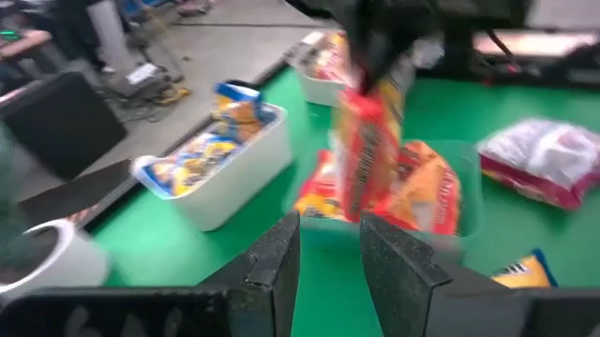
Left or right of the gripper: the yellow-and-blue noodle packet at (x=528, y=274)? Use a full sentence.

For alignment with the yellow-and-blue noodle packet at (x=528, y=274), the direction of travel is right.

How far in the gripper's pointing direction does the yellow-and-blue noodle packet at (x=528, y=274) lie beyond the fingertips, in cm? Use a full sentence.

The yellow-and-blue noodle packet at (x=528, y=274) lies ahead of the gripper tips, along the gripper axis, by 10.2 cm.

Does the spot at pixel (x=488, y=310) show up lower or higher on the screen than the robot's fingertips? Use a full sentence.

The spot at pixel (x=488, y=310) is lower in the frame.

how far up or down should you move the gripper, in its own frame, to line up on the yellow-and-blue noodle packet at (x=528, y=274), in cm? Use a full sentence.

The up/down offset of the yellow-and-blue noodle packet at (x=528, y=274) from the tool axis, in the gripper's own frame, is 10.5 cm down.

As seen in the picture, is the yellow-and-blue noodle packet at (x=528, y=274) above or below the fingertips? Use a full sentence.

The yellow-and-blue noodle packet at (x=528, y=274) appears below the fingertips in the picture.

